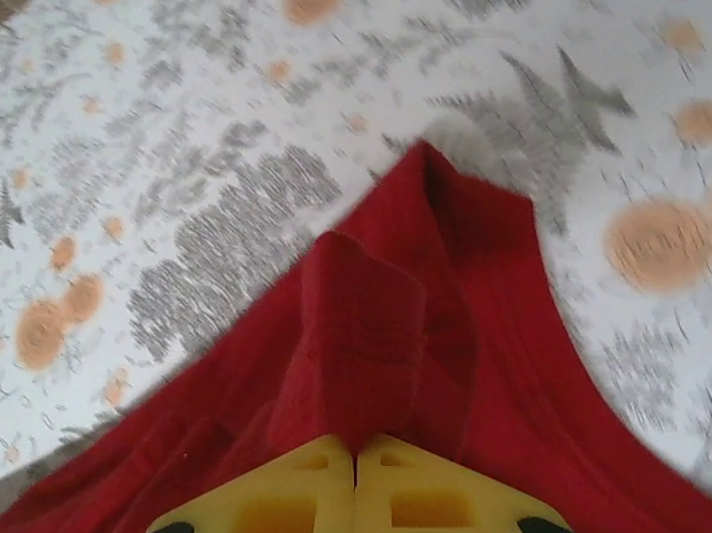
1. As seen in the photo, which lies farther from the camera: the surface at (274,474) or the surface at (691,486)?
the surface at (691,486)
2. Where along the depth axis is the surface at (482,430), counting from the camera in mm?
221 mm
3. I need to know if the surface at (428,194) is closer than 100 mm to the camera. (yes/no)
no
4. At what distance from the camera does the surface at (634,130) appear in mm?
236 mm
